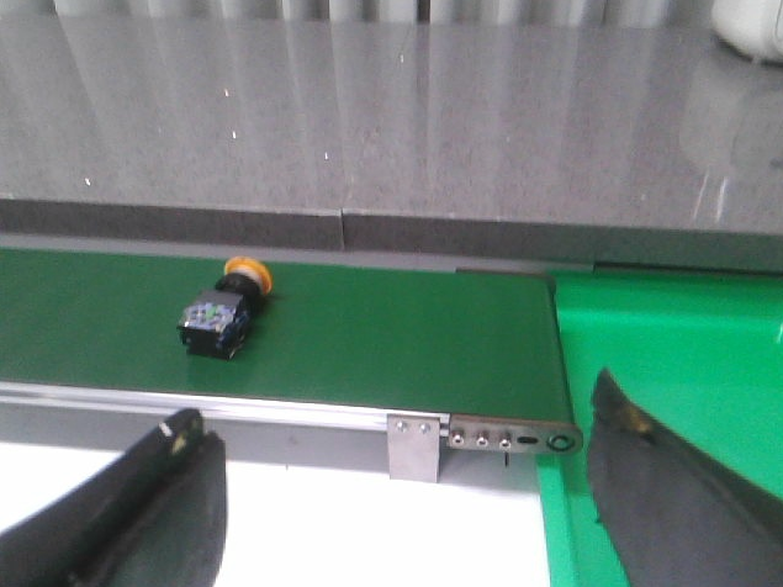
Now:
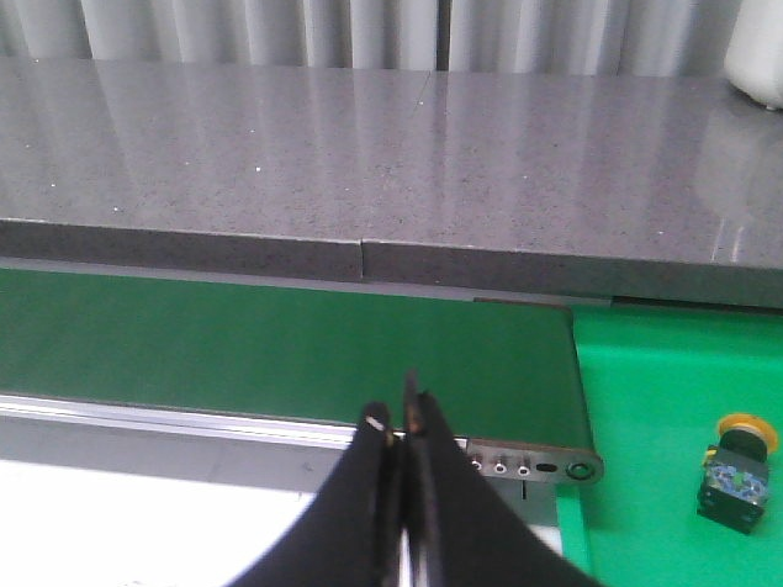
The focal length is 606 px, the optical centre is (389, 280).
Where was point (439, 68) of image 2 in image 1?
[420, 19]
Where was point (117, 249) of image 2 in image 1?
[92, 224]
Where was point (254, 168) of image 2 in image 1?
[230, 134]
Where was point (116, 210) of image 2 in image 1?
[88, 182]
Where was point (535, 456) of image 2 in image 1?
[516, 430]
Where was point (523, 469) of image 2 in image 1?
[505, 442]
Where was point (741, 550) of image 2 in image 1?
hidden
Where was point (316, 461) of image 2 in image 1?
[302, 435]
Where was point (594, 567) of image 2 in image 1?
[575, 532]
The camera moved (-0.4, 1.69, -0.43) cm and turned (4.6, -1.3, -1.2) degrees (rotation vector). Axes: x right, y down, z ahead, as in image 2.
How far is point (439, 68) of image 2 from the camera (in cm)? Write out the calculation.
In image 1: (420, 19)
Lens distortion: small
Corrected for the turn = (420, 19) rotated by (-4.6, 1.3, 1.2) degrees = (437, 75)
Disparity in y = 75 - 68 = 7 px, too small to triangulate
Depth by eye: about 110.5 cm
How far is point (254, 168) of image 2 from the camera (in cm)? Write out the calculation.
In image 1: (230, 134)
Lens distortion: small
Corrected for the turn = (230, 134) rotated by (-4.6, 1.3, 1.2) degrees = (250, 182)
Disparity in y = 182 - 168 = 14 px
Pixels from centre = 182 - 280 = -98 px
Depth = (focal length * move down - pixels from centre * move ahead) / disparity = (606 * 1.69 - (-98) * (-0.43)) / 14 = (1024.14 - 42.14) / 14 = 982 / 14 = 70.1 cm
